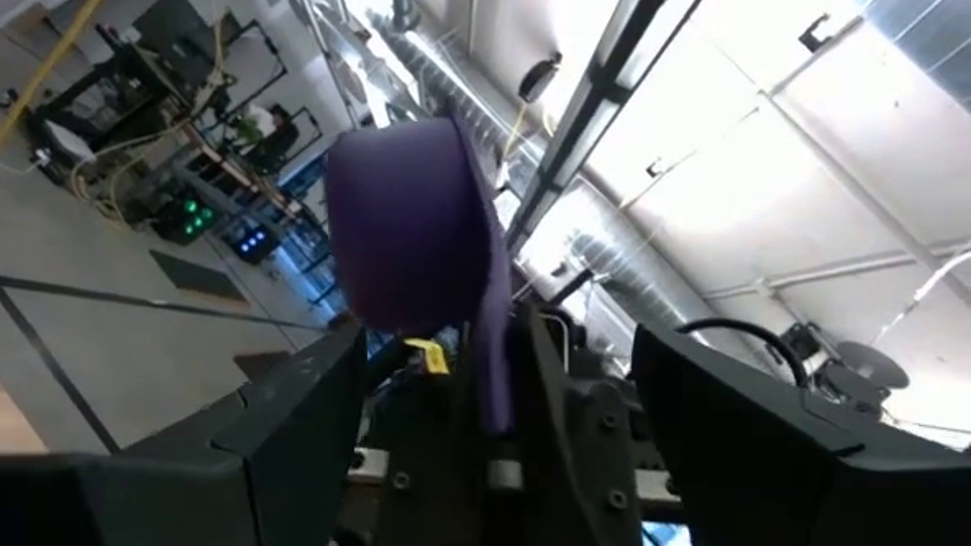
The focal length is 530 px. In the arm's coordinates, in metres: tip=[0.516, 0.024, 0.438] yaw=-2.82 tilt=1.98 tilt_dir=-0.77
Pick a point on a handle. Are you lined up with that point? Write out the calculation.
Handle: at (492, 350)
Spot straight below the gripper: (499, 356)
Gap right in the picture ≈ -0.002 m
Gap up in the picture ≈ 0.004 m
Picture right, in the arm's axes = (cos(yaw), sin(yaw)) = (cos(-2.82), sin(-2.82)) = (-0.949, -0.316)
Picture up, in the arm's axes = (-sin(yaw), cos(yaw)) = (0.316, -0.949)
Move = gap right × picture right + gap up × picture up = -0.002 × (-0.949, -0.316) + 0.004 × (0.316, -0.949) = (0.003, -0.003) m
Target = tip + move = (0.516, 0.024) + (0.003, -0.003) = (0.519, 0.021) m
Distance to move = √(0.003² + (-0.003)²) = 0.004 m
Lined up (within 0.02 m)? 0.004 < 0.02, so yes
